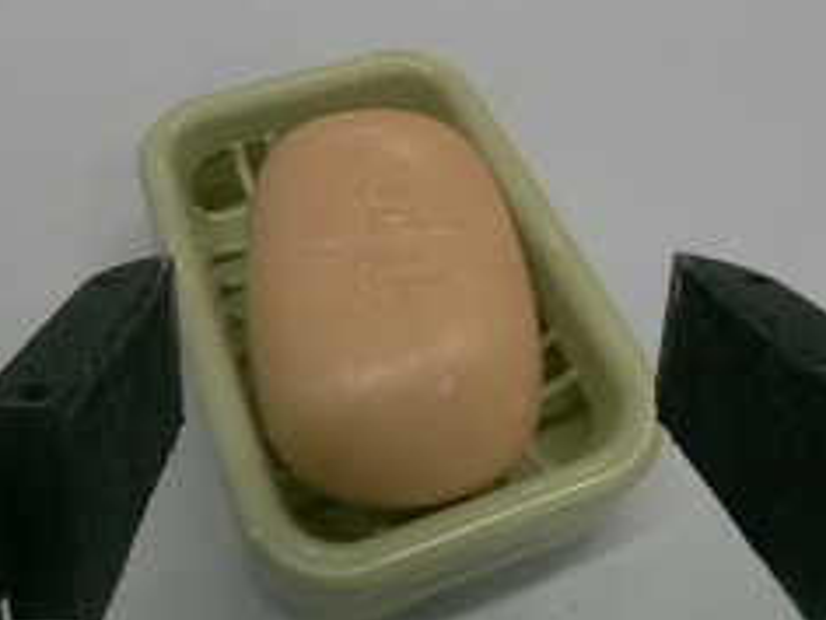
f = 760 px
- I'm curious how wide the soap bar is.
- 54 millimeters
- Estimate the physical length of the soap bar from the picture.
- 81 millimeters
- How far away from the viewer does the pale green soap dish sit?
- 126 millimeters
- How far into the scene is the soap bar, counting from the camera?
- 133 millimeters
